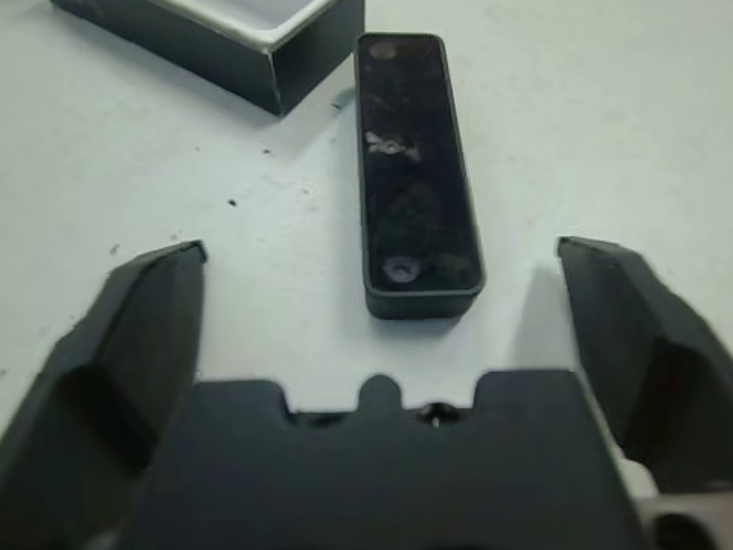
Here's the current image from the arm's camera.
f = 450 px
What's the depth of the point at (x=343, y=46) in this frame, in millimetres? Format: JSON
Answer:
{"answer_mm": 152}
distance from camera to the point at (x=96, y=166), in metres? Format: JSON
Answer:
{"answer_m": 0.134}
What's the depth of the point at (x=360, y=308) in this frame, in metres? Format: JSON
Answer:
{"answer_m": 0.113}
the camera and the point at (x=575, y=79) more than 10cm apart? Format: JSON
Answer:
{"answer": true}
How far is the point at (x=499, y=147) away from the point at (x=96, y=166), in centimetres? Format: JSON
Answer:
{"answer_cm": 12.0}
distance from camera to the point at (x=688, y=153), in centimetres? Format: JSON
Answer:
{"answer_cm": 14.1}
